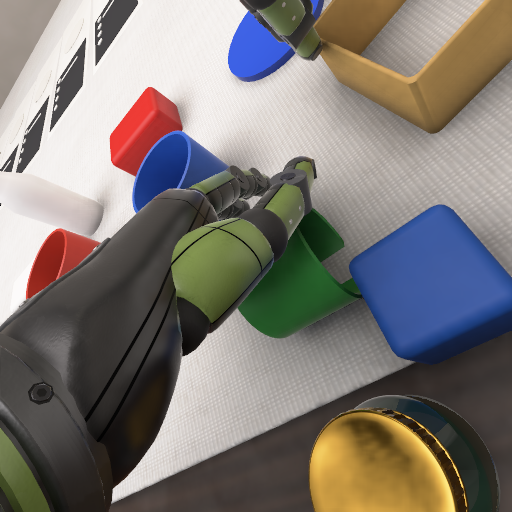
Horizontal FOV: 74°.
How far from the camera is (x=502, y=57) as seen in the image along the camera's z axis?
174 mm

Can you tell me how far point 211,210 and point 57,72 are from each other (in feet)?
3.651

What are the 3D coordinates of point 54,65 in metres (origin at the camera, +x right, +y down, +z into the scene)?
(-0.608, -0.575, 1.019)

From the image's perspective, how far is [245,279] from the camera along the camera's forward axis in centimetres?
10.9

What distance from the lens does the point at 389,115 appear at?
217 millimetres

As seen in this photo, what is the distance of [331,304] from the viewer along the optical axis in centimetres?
17.0

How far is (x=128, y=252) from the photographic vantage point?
0.318 feet

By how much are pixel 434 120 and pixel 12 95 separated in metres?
1.818

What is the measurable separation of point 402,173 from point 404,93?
0.044m

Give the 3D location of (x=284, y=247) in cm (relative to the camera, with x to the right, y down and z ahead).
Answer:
(1.1, -0.3, 12.7)

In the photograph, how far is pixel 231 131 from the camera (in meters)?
0.325

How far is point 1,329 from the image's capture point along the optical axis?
0.081 m

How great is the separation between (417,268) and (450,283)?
13 millimetres

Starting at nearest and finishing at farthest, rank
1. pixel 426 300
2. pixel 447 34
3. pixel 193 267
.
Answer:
pixel 193 267 → pixel 426 300 → pixel 447 34

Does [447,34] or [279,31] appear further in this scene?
[447,34]

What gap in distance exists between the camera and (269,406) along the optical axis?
0.692 ft

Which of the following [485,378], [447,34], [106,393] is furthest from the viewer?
[447,34]

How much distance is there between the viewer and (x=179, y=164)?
31.1cm

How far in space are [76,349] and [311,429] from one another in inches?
6.47

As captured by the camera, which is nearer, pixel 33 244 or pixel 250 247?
pixel 250 247

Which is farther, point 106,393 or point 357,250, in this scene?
point 357,250

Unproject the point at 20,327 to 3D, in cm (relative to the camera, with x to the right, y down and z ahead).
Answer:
(-5.2, 1.6, 7.5)
